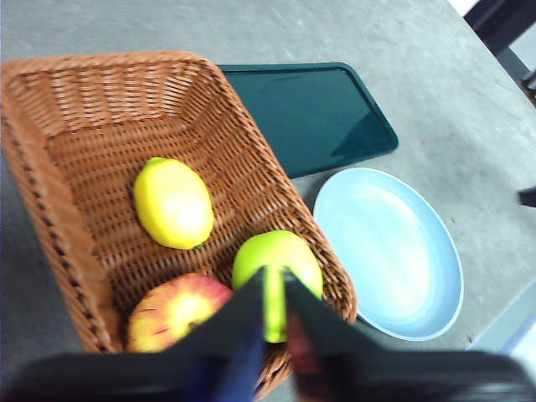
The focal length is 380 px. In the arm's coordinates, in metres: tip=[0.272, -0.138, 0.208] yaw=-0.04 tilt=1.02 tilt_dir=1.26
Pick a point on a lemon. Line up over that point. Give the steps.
Lemon: at (172, 203)
Spot straight below the gripper: (169, 376)
Error right in the image ≈ -0.026 m
Error up in the image ≈ 0.104 m
Image right, in the arm's axes = (cos(yaw), sin(yaw)) = (cos(-0.04), sin(-0.04)) = (0.999, -0.040)
Image up, in the arm's axes = (-sin(yaw), cos(yaw)) = (0.040, 0.999)
Move = error right × image right + error up × image up = -0.026 × (0.999, -0.040) + 0.104 × (0.040, 0.999) = (-0.022, 0.105) m
Goal = tip + move = (0.272, -0.138) + (-0.022, 0.105) = (0.250, -0.033) m
Length of the move = √((-0.022)² + 0.105²) = 0.107 m
Lined up to begin with (within 0.02 m)? 0.107 ≥ 0.02, so no
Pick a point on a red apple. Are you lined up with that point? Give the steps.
Red apple: at (174, 309)
Spot straight below the gripper: (169, 376)
Error right in the image ≈ -0.015 m
Error up in the image ≈ 0.023 m
Image right, in the arm's axes = (cos(yaw), sin(yaw)) = (cos(-0.04), sin(-0.04)) = (0.999, -0.040)
Image up, in the arm's axes = (-sin(yaw), cos(yaw)) = (0.040, 0.999)
Move = error right × image right + error up × image up = -0.015 × (0.999, -0.040) + 0.023 × (0.040, 0.999) = (-0.014, 0.024) m
Goal = tip + move = (0.272, -0.138) + (-0.014, 0.024) = (0.258, -0.114) m
Length of the move = √((-0.014)² + 0.024²) = 0.028 m
Lined up (within 0.02 m)? 0.028 ≥ 0.02, so no
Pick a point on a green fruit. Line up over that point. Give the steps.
Green fruit: at (278, 255)
Spot straight below the gripper: (169, 376)
Error right in the image ≈ 0.054 m
Error up in the image ≈ 0.073 m
Image right, in the arm's axes = (cos(yaw), sin(yaw)) = (cos(-0.04), sin(-0.04)) = (0.999, -0.040)
Image up, in the arm's axes = (-sin(yaw), cos(yaw)) = (0.040, 0.999)
Move = error right × image right + error up × image up = 0.054 × (0.999, -0.040) + 0.073 × (0.040, 0.999) = (0.057, 0.071) m
Goal = tip + move = (0.272, -0.138) + (0.057, 0.071) = (0.329, -0.067) m
Length of the move = √(0.057² + 0.071²) = 0.091 m
Lined up to begin with (within 0.02 m)? 0.091 ≥ 0.02, so no
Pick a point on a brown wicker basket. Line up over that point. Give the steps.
Brown wicker basket: at (79, 100)
Spot straight below the gripper: (169, 376)
Error right in the image ≈ -0.114 m
Error up in the image ≈ 0.202 m
Image right, in the arm's axes = (cos(yaw), sin(yaw)) = (cos(-0.04), sin(-0.04)) = (0.999, -0.040)
Image up, in the arm's axes = (-sin(yaw), cos(yaw)) = (0.040, 0.999)
Move = error right × image right + error up × image up = -0.114 × (0.999, -0.040) + 0.202 × (0.040, 0.999) = (-0.106, 0.206) m
Goal = tip + move = (0.272, -0.138) + (-0.106, 0.206) = (0.166, 0.068) m
Length of the move = √((-0.106)² + 0.206²) = 0.232 m
Lined up to begin with (within 0.02 m)? 0.232 ≥ 0.02, so no
